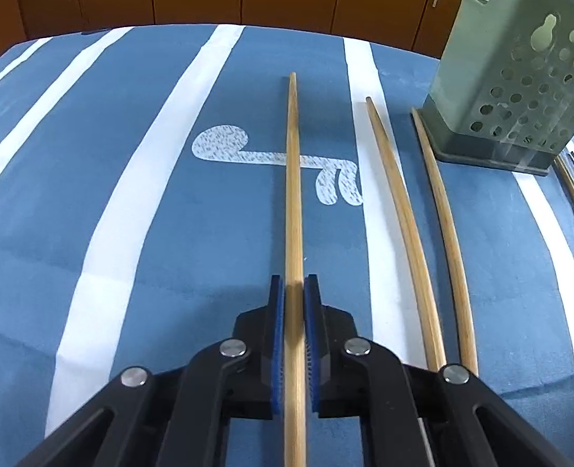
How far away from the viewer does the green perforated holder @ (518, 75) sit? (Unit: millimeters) roughly 131 millimetres
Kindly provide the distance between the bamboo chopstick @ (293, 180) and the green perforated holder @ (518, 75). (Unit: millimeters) roughly 147 millimetres
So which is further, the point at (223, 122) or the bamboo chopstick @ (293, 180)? the point at (223, 122)
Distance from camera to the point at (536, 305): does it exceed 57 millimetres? yes
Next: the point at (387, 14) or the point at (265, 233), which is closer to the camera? the point at (265, 233)
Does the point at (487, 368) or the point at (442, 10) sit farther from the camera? the point at (442, 10)
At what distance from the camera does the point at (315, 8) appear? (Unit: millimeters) roughly 1029 millimetres
